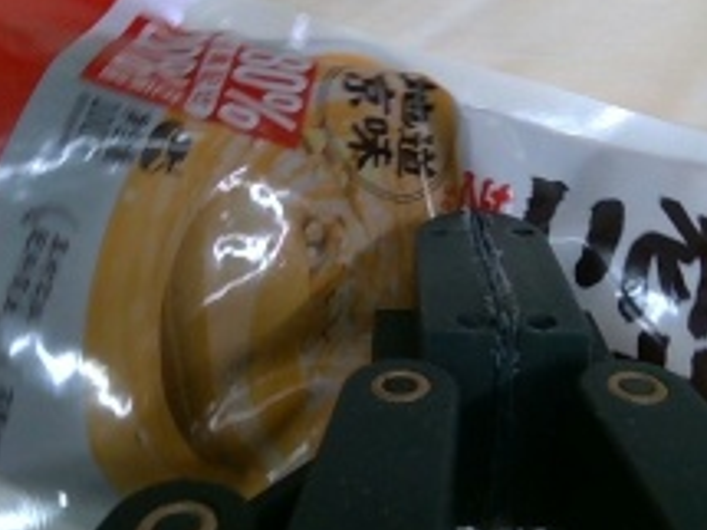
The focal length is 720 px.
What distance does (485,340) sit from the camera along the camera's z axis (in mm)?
75

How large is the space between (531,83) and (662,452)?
0.229 feet

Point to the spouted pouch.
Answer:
[258, 311]

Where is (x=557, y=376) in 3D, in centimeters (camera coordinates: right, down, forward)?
(2.2, 1.2, 7.5)

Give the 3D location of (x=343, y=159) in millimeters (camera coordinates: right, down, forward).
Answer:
(-1, -14, 97)

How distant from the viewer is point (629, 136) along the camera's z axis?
10.0cm

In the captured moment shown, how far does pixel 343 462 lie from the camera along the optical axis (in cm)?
6.2

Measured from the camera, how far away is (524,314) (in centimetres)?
7.7

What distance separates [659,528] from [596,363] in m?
0.02

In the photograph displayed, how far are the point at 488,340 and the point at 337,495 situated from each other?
0.082ft

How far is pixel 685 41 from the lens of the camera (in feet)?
0.39

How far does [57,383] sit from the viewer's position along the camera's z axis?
3.60 inches

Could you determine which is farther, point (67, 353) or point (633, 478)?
point (67, 353)

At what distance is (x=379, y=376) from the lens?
0.07 m

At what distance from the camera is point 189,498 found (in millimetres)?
63

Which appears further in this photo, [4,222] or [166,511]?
[4,222]
